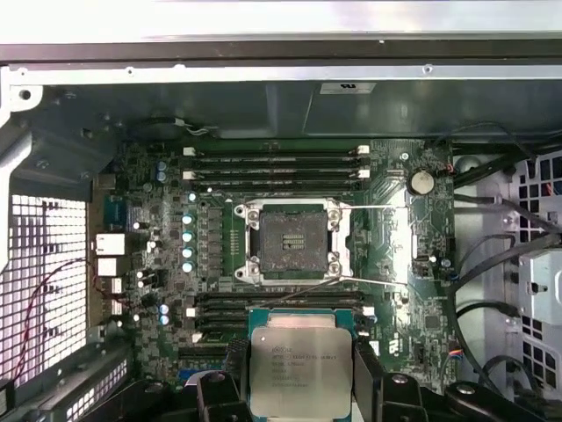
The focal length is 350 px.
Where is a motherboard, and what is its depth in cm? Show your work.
Pixel: (241, 224)
Endpoints: (132, 260), (453, 265)
Size in pixels = sqrt((453 - 132)^2 + (265 - 260)^2) = 321 px
Real size: about 28.2 cm
Distance from the camera = focal length * real size / size in pixels = 350 * 28.2 / 321 = 30.7 cm
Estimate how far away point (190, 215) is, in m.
0.30
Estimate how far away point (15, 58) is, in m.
0.16
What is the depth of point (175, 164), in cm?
30.8
